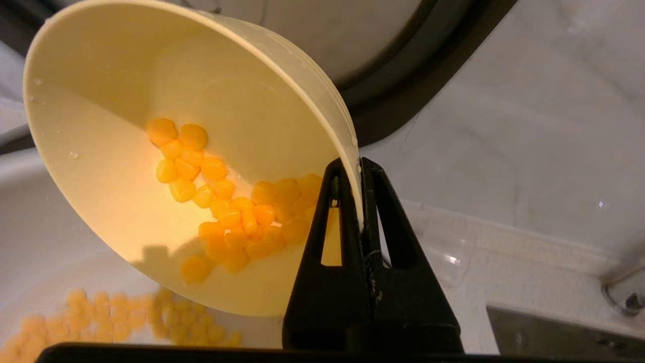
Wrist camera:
From the camera's point of view, is the spot at pixel (597, 221) or the spot at pixel (487, 71) farther away? Use a full sentence.
Of the spot at pixel (487, 71) and the spot at pixel (597, 221), the more remote from the camera is the spot at pixel (597, 221).
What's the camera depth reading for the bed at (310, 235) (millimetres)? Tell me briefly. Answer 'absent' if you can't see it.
absent
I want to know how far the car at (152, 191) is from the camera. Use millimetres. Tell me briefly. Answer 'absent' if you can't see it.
absent
Find the depth of the spot at pixel (229, 106). Use millimetres. Use a full sentence.
Measured from the camera, the spot at pixel (229, 106) is 165 mm away.
Locate the small pale yellow plastic bowl and estimate the distance from the camera (millimetres). Answer 'absent' if you can't see it.
(124, 185), 164 mm
